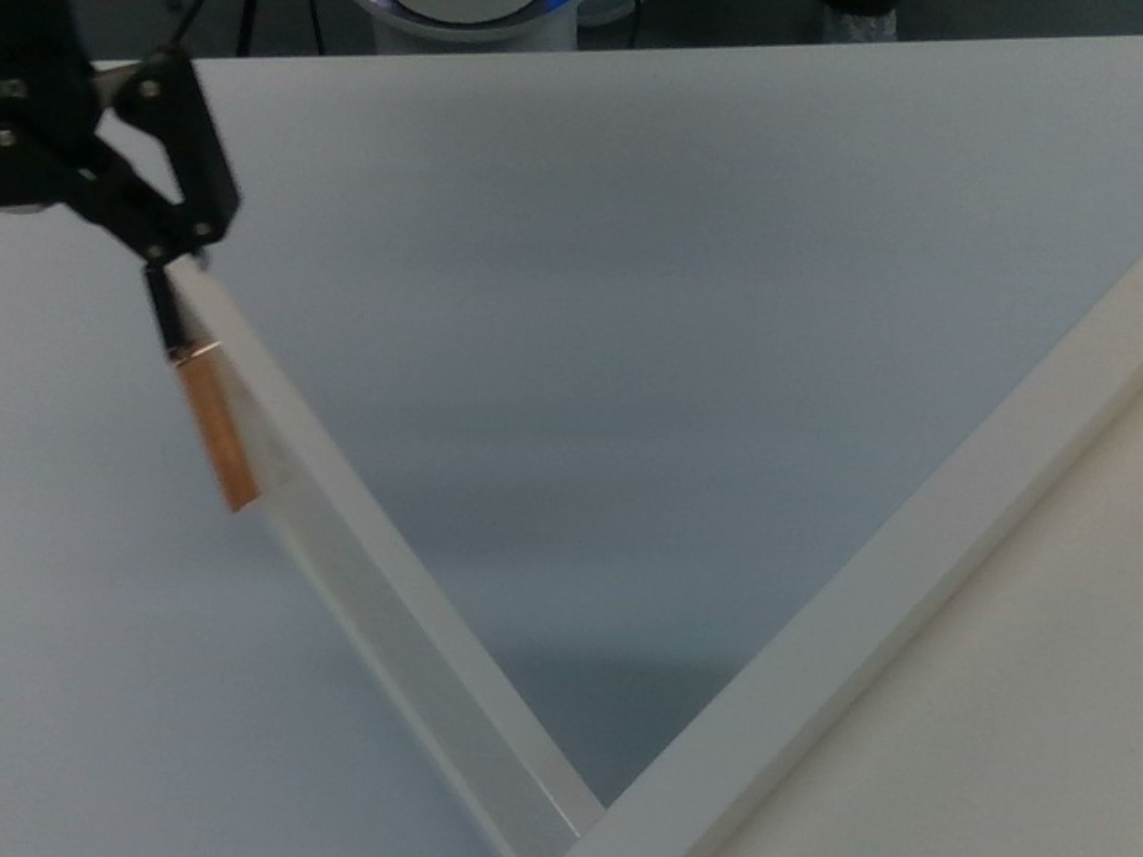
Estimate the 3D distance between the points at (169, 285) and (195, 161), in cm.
4.9
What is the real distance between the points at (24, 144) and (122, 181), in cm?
3.5
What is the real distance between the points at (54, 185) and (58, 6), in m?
0.056
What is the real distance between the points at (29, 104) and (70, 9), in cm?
3.3
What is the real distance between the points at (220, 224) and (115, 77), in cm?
5.5
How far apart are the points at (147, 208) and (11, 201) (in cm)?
4.5
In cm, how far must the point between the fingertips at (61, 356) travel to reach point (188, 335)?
5.2
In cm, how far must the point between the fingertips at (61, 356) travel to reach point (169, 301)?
5.5
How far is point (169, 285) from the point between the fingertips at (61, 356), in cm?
5.7
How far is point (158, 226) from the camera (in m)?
0.540
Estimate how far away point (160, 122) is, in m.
0.517
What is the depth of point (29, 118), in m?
0.517
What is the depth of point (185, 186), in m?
0.530
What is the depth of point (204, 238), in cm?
54.1
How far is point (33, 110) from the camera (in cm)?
51.6
